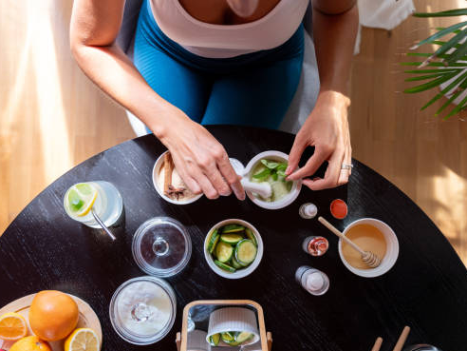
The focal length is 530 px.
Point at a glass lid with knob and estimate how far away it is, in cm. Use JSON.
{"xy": [142, 310], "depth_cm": 81.2}
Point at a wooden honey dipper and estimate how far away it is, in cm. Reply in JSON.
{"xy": [364, 255], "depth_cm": 82.0}
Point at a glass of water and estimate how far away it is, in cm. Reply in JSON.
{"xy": [94, 203], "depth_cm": 80.5}
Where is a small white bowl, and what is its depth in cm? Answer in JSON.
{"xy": [241, 270], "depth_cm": 81.0}
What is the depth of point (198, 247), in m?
0.831
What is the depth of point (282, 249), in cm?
83.3
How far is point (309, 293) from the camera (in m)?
0.824
